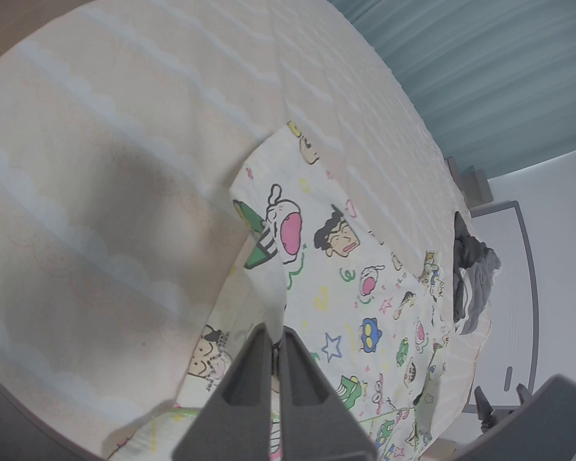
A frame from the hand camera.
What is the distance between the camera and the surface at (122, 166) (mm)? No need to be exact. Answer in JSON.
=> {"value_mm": 101}
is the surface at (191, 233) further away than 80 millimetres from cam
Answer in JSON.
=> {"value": true}
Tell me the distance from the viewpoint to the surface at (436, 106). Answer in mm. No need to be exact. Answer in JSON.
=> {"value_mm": 1029}
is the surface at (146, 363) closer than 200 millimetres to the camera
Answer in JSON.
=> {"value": true}
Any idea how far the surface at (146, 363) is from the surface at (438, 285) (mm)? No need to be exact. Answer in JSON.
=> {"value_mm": 562}
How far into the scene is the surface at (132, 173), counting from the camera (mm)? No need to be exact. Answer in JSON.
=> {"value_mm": 104}
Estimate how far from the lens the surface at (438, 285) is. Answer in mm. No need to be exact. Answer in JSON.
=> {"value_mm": 427}
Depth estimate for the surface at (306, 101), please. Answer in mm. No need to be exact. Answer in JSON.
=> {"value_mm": 231}
